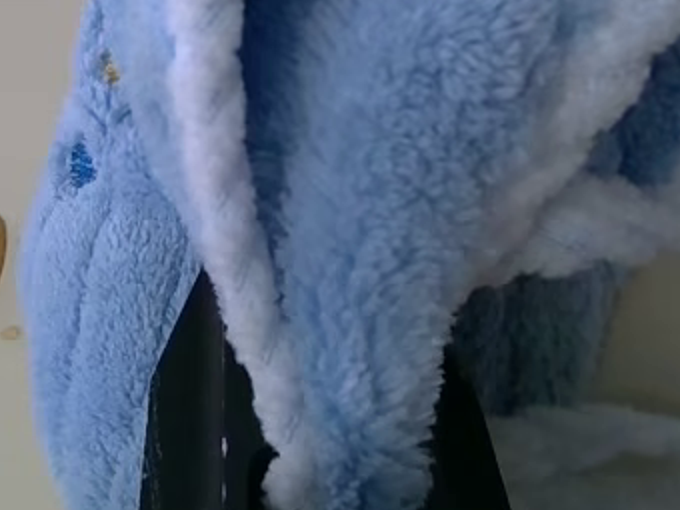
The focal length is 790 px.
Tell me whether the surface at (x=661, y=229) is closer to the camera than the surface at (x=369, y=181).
No.
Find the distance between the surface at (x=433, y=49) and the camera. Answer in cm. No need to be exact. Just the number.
7
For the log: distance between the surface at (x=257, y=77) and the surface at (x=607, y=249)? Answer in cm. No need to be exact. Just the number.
5
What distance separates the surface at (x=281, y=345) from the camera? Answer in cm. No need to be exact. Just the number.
8
